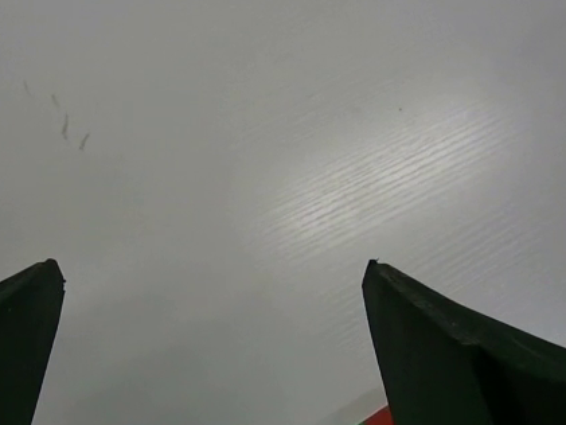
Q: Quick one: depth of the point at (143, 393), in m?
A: Maybe 0.347 metres.
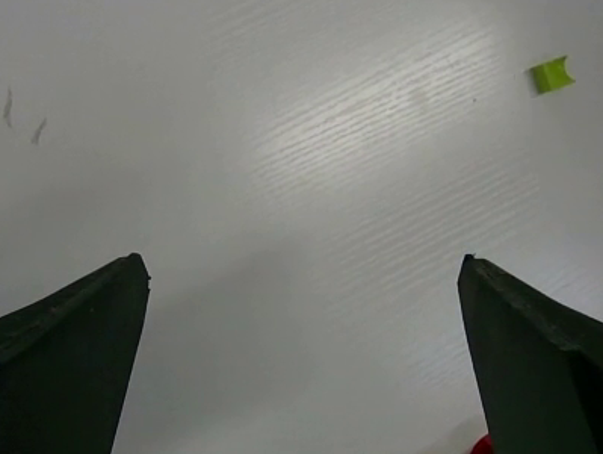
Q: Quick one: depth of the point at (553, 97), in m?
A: Maybe 0.325 metres.
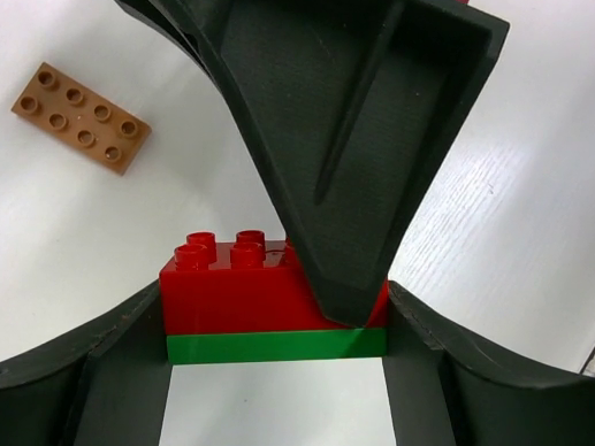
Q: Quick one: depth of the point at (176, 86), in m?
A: Maybe 0.258 metres.
